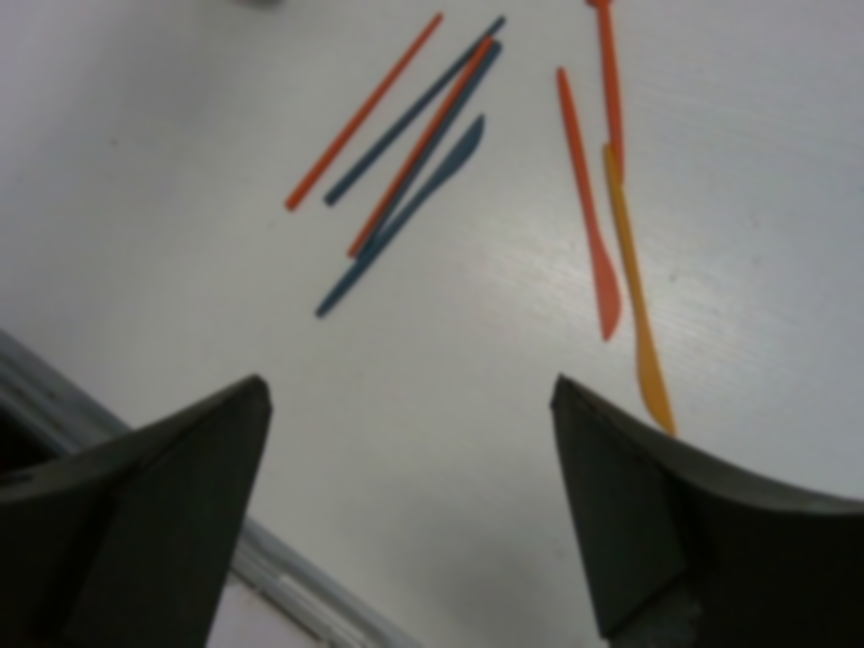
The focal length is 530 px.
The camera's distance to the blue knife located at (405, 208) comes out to 38.2 cm.
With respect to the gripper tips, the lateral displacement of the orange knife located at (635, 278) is 13.2 cm right.
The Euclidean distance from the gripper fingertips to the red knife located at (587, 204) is 24.5 cm.
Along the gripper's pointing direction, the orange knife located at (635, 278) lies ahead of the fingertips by 15.4 cm.
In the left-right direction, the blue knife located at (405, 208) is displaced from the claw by 1.5 cm left.
